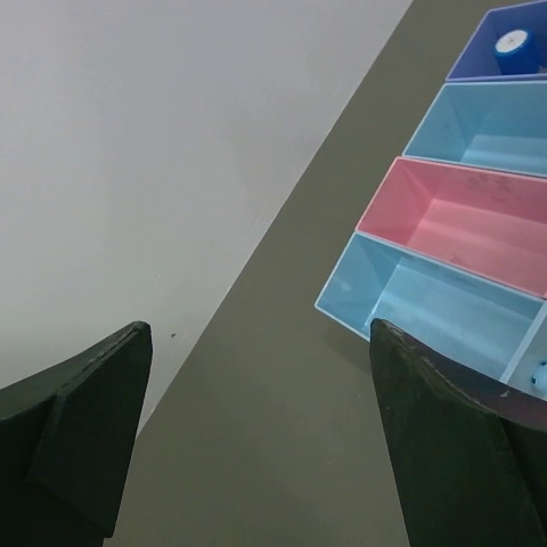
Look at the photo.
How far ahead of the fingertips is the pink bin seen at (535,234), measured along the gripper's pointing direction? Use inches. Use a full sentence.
Along where the gripper points, the separation between its tips and the pink bin seen at (535,234) is 6.5 in.
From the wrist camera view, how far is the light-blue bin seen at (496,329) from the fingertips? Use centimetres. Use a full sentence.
Measured at the fingertips, my distance to the light-blue bin seen at (496,329) is 25.9 cm.
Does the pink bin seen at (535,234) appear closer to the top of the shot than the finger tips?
Yes.
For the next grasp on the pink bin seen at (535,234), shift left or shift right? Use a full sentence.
In this image, the pink bin seen at (535,234) sits on the gripper's right.
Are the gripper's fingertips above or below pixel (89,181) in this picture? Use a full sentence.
The gripper's fingertips appear below pixel (89,181) in the picture.
